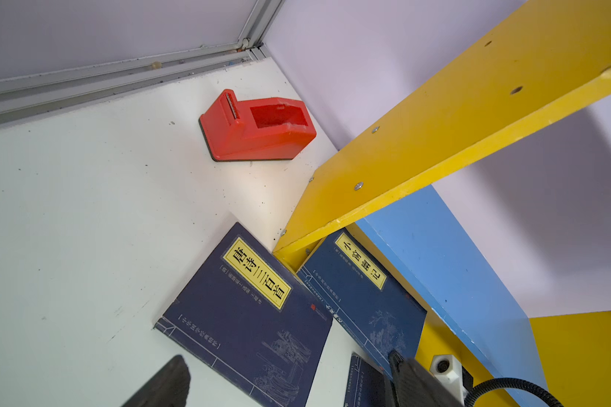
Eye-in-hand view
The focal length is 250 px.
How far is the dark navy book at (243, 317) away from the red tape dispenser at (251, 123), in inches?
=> 8.8
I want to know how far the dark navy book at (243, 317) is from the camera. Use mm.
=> 283
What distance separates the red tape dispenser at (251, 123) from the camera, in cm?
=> 31.9
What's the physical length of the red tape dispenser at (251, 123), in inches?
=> 6.3
